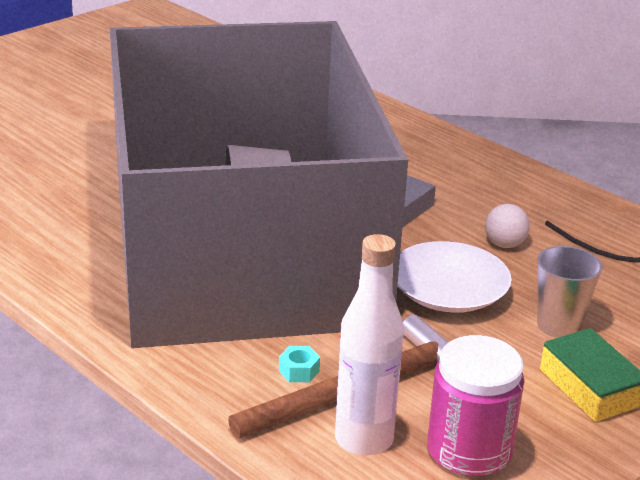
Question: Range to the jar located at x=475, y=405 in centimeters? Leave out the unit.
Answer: 111

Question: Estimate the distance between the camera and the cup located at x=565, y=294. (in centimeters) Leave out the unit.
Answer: 133

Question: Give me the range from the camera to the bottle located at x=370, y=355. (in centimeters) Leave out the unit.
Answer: 112

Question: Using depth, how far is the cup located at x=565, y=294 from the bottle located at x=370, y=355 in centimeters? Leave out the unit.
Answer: 31

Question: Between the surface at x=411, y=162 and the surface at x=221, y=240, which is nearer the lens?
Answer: surface at x=221, y=240

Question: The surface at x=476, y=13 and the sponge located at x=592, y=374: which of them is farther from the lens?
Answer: surface at x=476, y=13

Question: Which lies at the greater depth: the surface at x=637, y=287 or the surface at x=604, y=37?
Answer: surface at x=604, y=37

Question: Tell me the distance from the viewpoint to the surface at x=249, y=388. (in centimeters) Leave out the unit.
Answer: 127

